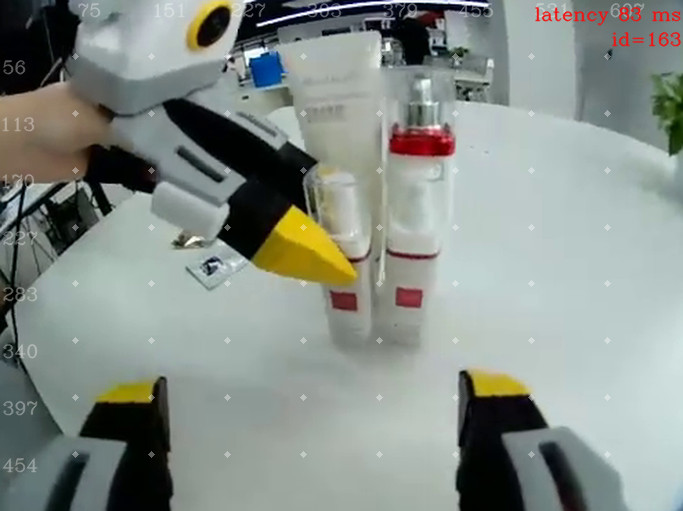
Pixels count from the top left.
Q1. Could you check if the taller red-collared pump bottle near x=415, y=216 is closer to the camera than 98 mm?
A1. No

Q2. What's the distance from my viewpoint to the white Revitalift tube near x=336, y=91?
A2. About 145 mm

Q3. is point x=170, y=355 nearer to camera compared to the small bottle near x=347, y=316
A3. No

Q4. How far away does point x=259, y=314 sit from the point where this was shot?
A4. About 226 mm

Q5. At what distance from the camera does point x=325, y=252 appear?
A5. About 125 mm

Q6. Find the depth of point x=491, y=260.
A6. About 243 mm

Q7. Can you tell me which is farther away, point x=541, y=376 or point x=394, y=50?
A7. Point x=394, y=50

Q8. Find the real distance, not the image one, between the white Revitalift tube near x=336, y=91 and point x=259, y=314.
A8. About 174 mm

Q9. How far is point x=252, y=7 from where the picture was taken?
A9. About 3679 mm

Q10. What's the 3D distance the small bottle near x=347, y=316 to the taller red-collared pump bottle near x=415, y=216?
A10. About 73 mm

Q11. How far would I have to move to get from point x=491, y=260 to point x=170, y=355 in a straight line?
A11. About 290 mm

